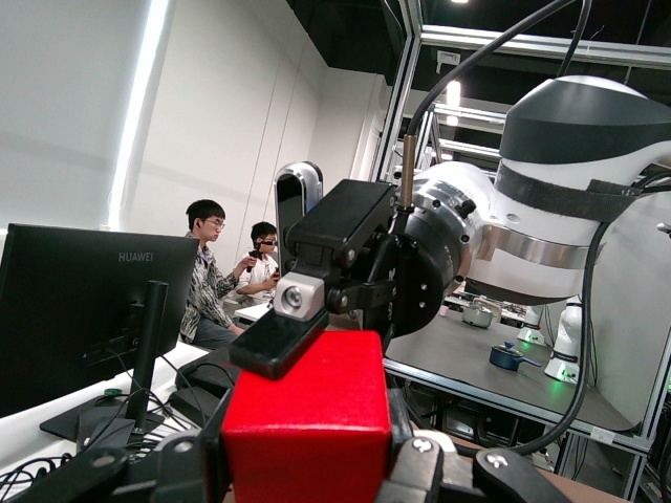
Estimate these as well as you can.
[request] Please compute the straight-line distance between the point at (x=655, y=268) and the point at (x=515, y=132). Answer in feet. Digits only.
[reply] 7.6
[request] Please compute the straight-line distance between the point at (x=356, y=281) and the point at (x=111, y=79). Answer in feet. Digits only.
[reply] 9.3
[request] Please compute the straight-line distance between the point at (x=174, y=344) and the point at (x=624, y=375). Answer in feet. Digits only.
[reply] 7.0
